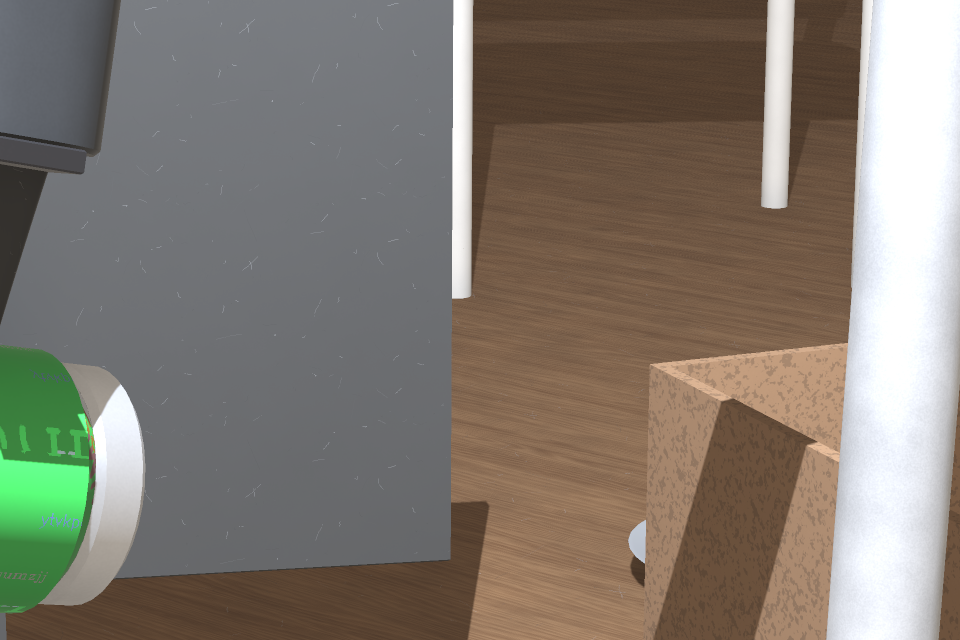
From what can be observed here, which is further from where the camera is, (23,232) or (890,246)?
(890,246)

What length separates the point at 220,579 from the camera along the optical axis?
1.65 metres

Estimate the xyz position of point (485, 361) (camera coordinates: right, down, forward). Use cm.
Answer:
(0.4, 3.4, 216.8)

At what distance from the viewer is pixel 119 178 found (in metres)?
1.28

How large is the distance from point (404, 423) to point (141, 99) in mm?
212

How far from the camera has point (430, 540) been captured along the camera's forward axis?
135.7 centimetres

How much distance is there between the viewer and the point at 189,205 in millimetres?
1292

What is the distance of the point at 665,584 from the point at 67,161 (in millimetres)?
714

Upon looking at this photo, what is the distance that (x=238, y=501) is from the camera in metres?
1.33

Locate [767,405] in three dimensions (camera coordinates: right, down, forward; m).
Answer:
(0.144, 0.043, 1.326)

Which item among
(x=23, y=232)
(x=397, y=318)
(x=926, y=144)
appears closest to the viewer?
(x=23, y=232)

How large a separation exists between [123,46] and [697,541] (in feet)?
1.19

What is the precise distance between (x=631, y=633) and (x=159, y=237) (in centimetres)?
42.7

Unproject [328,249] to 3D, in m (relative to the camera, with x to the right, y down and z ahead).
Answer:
(-0.075, -0.035, 1.310)

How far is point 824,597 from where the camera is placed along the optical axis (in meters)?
1.17

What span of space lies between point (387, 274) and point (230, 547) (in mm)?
160

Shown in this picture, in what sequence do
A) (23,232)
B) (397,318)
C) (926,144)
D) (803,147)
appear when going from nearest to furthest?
(23,232), (926,144), (397,318), (803,147)

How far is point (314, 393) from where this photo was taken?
132.6cm

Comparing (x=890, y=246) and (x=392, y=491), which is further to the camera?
(x=392, y=491)

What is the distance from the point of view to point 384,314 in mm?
1324

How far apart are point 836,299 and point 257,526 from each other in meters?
1.15

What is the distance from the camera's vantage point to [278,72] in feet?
4.21

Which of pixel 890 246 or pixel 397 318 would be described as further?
pixel 397 318
